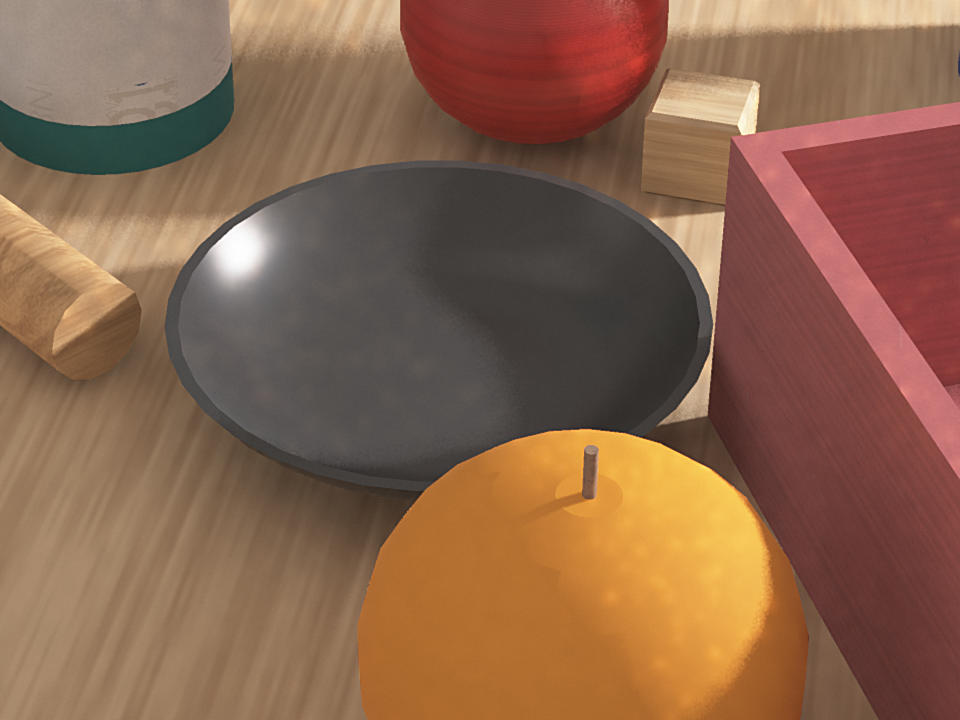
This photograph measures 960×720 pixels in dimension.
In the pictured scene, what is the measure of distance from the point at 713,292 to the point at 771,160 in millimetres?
93

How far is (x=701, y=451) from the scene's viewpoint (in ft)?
1.80

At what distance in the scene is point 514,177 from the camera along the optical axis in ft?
1.95

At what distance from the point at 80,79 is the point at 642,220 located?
0.15 metres

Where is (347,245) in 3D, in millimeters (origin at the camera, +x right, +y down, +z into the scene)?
(-32, -27, 591)

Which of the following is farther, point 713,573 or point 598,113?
point 598,113

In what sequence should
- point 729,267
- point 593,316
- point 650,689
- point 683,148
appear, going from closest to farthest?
1. point 650,689
2. point 729,267
3. point 593,316
4. point 683,148

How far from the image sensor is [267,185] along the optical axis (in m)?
0.63

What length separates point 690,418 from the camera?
559 millimetres

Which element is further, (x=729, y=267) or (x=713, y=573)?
(x=729, y=267)

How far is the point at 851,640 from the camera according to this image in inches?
19.42

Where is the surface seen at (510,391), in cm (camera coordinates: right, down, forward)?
(0.7, 0.7, 55.9)

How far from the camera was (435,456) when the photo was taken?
1.776 ft

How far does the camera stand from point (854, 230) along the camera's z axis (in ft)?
1.73

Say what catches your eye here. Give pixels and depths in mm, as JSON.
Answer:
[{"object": "block", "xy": [695, 133], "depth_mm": 613}]

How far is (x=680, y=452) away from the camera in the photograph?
54.9cm

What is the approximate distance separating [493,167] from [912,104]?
13.3cm

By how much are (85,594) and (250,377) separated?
70 millimetres
